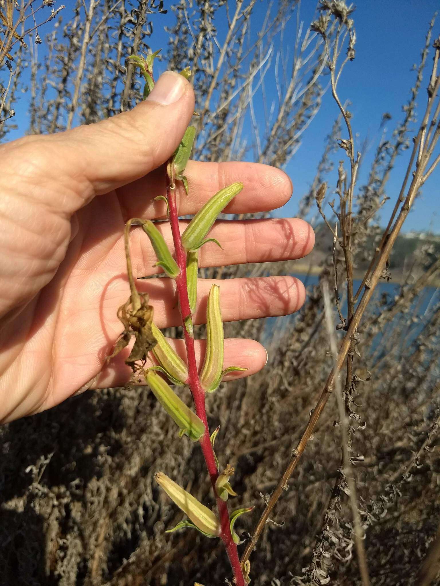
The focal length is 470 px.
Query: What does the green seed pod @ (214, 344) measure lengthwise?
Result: 4.3 centimetres.
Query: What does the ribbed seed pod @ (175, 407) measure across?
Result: 0.7 centimetres.
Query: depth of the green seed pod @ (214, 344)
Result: 19.3 centimetres.
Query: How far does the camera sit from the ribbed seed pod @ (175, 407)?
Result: 17.1 centimetres.
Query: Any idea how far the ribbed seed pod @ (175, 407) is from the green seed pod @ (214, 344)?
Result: 3.3 centimetres.
